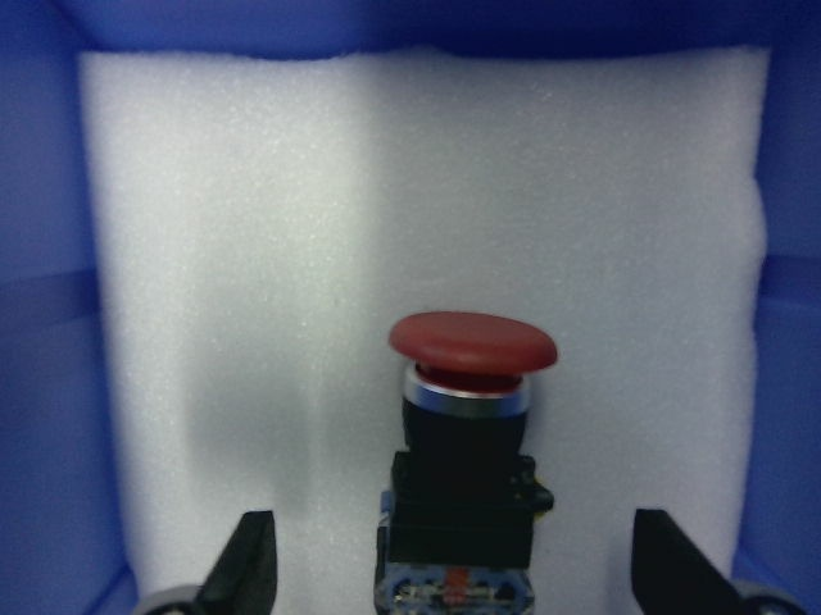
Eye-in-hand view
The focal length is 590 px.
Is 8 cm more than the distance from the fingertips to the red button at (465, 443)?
yes
